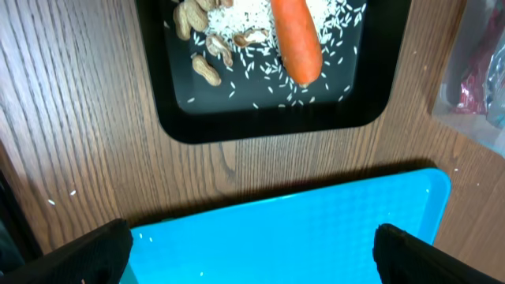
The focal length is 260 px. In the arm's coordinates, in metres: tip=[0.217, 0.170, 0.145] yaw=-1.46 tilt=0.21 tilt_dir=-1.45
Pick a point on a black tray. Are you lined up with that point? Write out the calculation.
Black tray: pixel (222, 118)
Going straight down, the gripper lands at: (217, 107)
Offset right in the picture ≈ 0.003 m
Offset up in the picture ≈ -0.009 m
Picture right, in the arm's axes = (cos(yaw), sin(yaw)) = (cos(-1.46), sin(-1.46)) = (0.111, -0.994)
Picture up, in the arm's axes = (-sin(yaw), cos(yaw)) = (0.994, 0.111)
Move = offset right · picture right + offset up · picture up = 0.003 · (0.111, -0.994) + (-0.009) · (0.994, 0.111) = (-0.009, -0.004) m
Target = tip + move = (0.217, 0.170) + (-0.009, -0.004) = (0.208, 0.166) m
Distance to move = √((-0.009)² + (-0.004)²) = 0.010 m
Lined up (within 0.02 m)? 0.010 < 0.02, so yes
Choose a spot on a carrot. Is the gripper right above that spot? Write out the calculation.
Carrot: pixel (297, 32)
Going straight down, the gripper lands at: (217, 107)
Offset right in the picture ≈ 0.058 m
Offset up in the picture ≈ 0.063 m
Picture right, in the arm's axes = (cos(yaw), sin(yaw)) = (cos(-1.46), sin(-1.46)) = (0.111, -0.994)
Picture up, in the arm's axes = (-sin(yaw), cos(yaw)) = (0.994, 0.111)
Move = offset right · picture right + offset up · picture up = 0.058 · (0.111, -0.994) + 0.063 · (0.994, 0.111) = (0.069, -0.051) m
Target = tip + move = (0.217, 0.170) + (0.069, -0.051) = (0.286, 0.119) m
Distance to move = √(0.069² + (-0.051)²) = 0.086 m
Lined up (within 0.02 m)? 0.086 ≥ 0.02, so no
